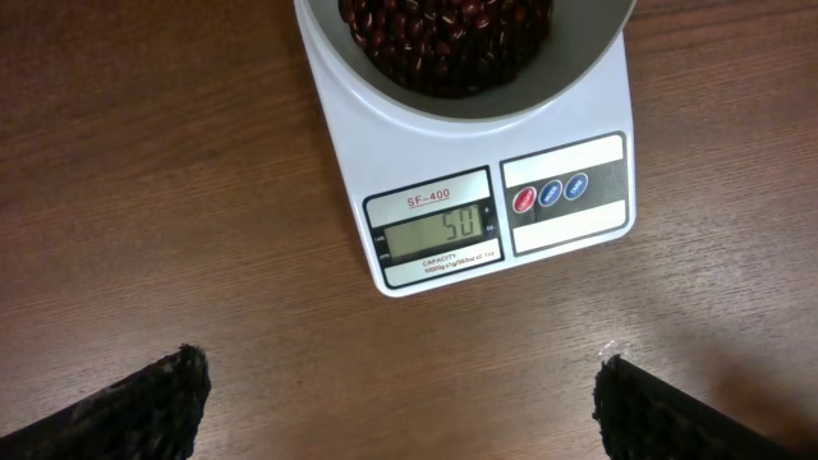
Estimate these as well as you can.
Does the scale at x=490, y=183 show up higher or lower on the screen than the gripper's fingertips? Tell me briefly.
In the picture, the scale at x=490, y=183 appears higher than the gripper's fingertips.
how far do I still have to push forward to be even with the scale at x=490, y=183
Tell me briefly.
About 13.7 centimetres along the axis.
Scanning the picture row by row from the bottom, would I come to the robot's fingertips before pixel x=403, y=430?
No.
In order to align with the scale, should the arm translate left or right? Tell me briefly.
Right, judging by the image.
